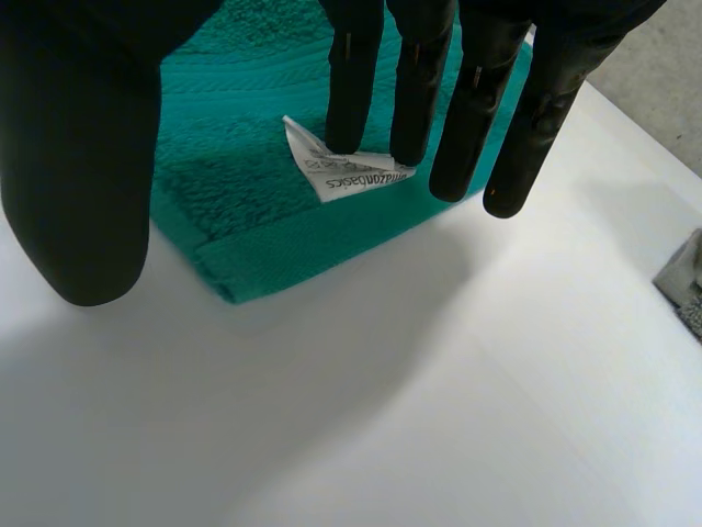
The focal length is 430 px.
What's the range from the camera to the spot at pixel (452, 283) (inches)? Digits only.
6.5

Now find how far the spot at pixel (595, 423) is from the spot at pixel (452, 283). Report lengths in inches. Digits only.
2.8

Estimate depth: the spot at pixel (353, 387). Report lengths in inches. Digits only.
4.8

